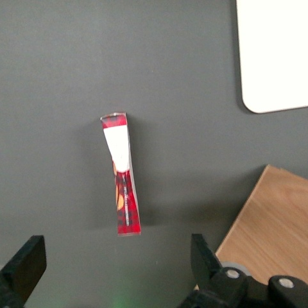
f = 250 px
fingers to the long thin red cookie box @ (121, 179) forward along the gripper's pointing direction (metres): 0.245
